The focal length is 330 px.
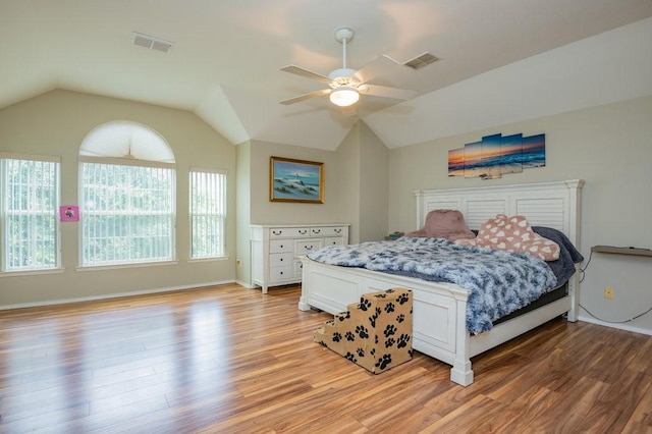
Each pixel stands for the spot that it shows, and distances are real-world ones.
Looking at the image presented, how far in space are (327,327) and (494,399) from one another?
1.34 metres

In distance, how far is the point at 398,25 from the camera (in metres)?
2.79

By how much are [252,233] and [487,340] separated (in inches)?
140

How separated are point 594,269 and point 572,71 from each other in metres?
2.11

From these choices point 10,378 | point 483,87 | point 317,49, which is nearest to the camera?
point 10,378

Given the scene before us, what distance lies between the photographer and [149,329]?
329 centimetres

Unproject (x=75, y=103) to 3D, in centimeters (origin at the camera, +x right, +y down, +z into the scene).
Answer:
(-323, -147, 430)

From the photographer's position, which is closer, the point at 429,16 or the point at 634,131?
the point at 429,16

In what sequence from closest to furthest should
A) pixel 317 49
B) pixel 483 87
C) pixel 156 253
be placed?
pixel 317 49, pixel 483 87, pixel 156 253

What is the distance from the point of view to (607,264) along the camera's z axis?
139 inches

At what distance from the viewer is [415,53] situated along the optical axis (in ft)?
10.7

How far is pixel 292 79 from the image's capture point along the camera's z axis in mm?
3941

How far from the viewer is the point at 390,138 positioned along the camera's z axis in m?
5.69

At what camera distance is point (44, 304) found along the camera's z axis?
411cm

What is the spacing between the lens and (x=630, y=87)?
130 inches

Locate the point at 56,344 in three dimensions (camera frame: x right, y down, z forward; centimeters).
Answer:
(-235, 111, 290)

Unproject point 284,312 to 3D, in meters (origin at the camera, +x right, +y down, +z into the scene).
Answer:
(-0.48, 1.12, 3.90)

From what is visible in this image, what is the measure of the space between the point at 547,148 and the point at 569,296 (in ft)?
5.73

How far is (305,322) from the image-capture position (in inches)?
139

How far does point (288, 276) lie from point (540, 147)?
3.78 meters

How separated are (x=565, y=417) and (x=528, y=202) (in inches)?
108

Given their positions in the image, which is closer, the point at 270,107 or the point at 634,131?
the point at 634,131

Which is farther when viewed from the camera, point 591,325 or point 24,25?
point 591,325
